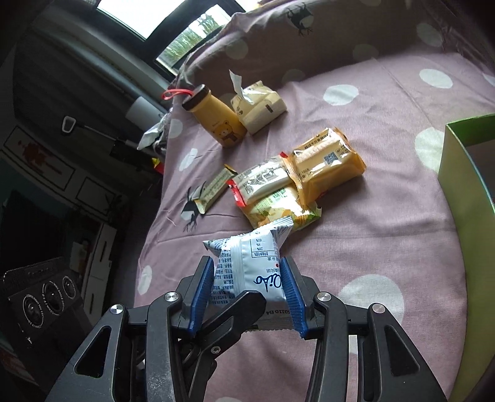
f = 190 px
If this photo were mirrored by mistake, on which side of the yellow pouch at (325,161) would the yellow bear bottle at (215,116) appear, left or right?
Options: left | right
right
After a 180-degree roll of the camera about its lens axis, is the yellow bear bottle at (215,116) pictured to the left or right of the yellow pouch?
Options: right | left
right
